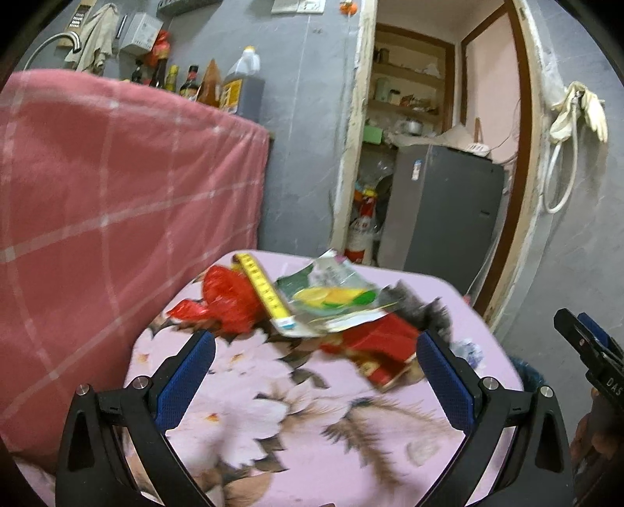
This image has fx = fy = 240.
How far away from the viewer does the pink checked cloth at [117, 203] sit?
Depth: 163 millimeters.
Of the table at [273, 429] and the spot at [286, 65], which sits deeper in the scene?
Probably the spot at [286, 65].
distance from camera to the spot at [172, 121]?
I'd estimate 204 millimeters.
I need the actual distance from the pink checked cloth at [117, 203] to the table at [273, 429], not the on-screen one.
The distance is about 238 millimeters.
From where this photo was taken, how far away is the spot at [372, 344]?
203 millimeters, roughly.
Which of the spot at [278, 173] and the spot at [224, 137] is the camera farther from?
The spot at [278, 173], it's more distant.
